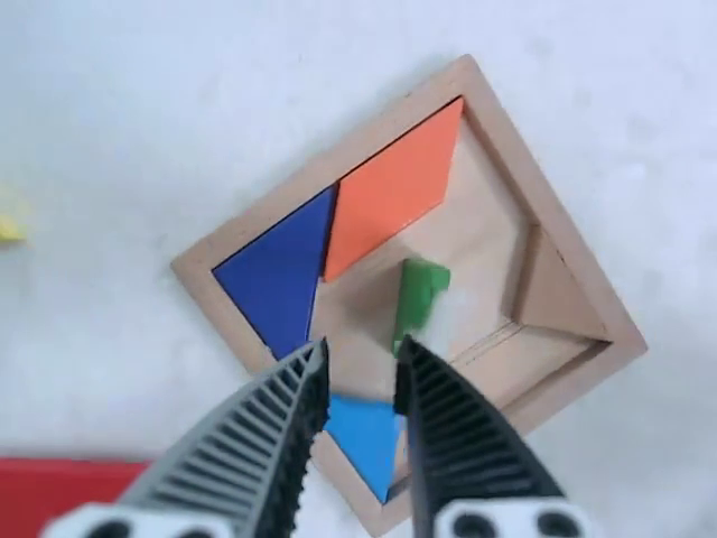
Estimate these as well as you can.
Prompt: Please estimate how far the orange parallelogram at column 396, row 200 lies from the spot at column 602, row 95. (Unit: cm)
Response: ~8.3cm

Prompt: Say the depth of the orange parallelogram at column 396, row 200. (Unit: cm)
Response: ~17.4cm

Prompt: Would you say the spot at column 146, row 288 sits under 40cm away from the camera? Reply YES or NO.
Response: YES

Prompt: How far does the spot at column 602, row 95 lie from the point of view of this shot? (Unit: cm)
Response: ~18.1cm

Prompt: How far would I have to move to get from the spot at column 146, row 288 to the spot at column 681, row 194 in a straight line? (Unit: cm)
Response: ~19.5cm

